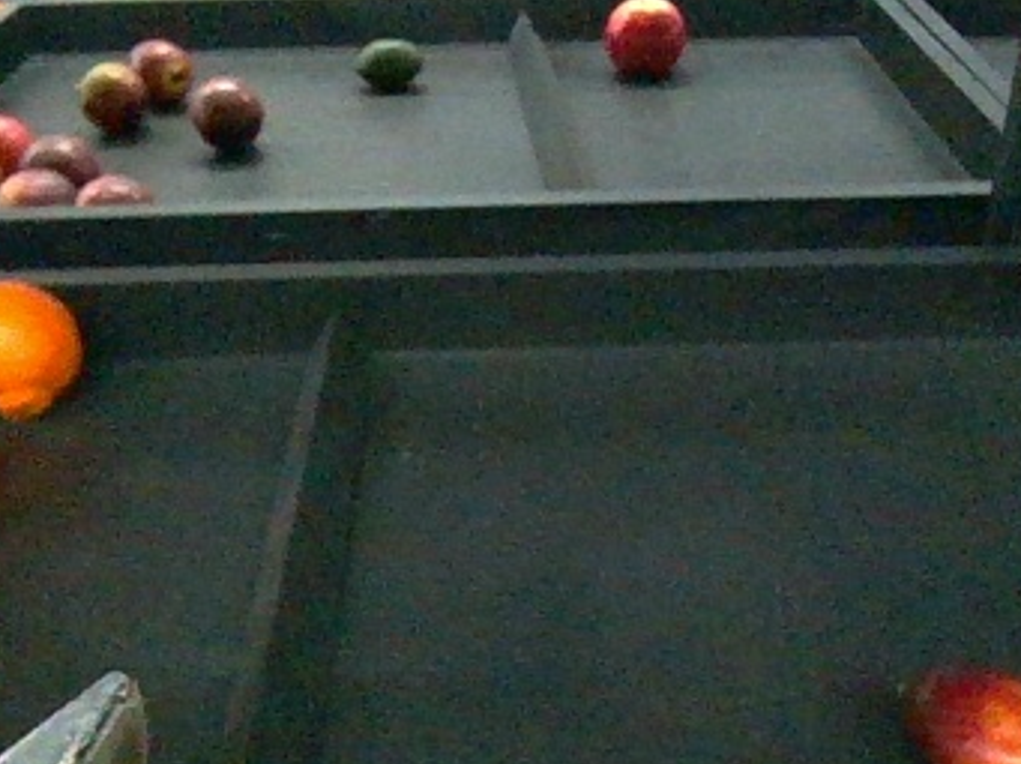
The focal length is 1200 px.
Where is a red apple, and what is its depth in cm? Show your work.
Position in the image: (642, 28)
Endpoints: (603, 37), (687, 37)
Size in pixels = 687 - 603 = 84 px
True size ≈ 10.6 cm
Distance = focal length × true size / size in pixels = 1200 × 10.6 / 84 = 151.4 cm
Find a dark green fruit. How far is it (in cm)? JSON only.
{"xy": [390, 64], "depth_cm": 149.1}
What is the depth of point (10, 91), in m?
1.540
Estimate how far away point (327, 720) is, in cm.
64.0
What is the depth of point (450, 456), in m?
0.842
